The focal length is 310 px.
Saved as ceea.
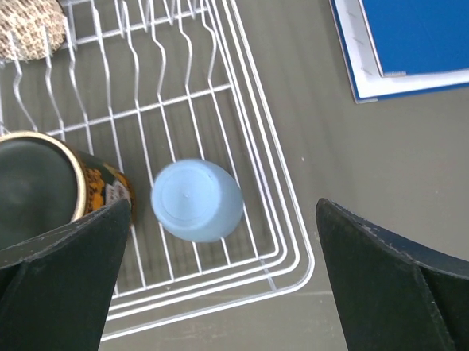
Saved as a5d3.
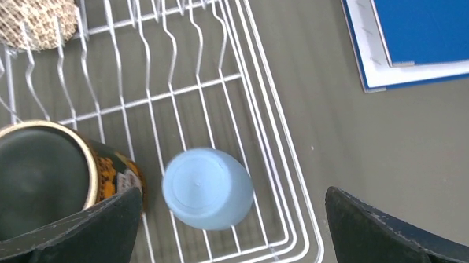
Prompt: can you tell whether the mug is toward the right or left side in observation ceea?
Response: Left

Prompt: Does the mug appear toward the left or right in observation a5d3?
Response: Left

